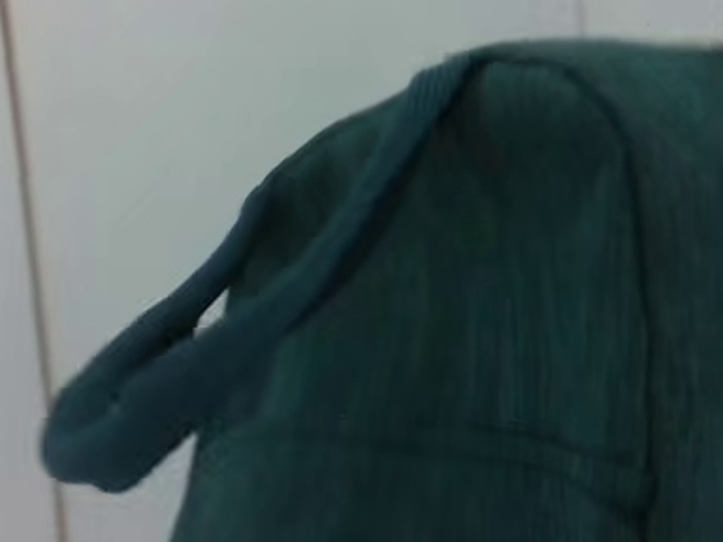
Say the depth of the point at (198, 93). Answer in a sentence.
Seen from the camera, the point at (198, 93) lies at a depth of 0.51 metres.

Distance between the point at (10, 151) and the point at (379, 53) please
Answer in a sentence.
In the real scene, the point at (10, 151) and the point at (379, 53) are separated by 0.21 metres, point to point.

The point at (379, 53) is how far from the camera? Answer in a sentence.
The estimated depth of the point at (379, 53) from the camera is 0.59 metres.

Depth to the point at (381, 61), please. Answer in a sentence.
Relative to the camera, the point at (381, 61) sits at a depth of 0.59 metres.

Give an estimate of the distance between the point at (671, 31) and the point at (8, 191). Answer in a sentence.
The direct distance between the point at (671, 31) and the point at (8, 191) works out to 0.49 metres.

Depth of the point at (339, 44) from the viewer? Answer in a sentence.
The scene depth at the point at (339, 44) is 0.57 metres.

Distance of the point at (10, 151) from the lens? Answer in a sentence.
From where the picture was taken, the point at (10, 151) is about 0.45 metres away.

